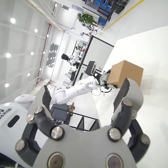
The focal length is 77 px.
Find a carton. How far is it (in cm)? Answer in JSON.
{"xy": [125, 73], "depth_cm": 24.3}
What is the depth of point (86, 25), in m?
4.921
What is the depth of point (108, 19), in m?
3.766
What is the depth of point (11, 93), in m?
4.429
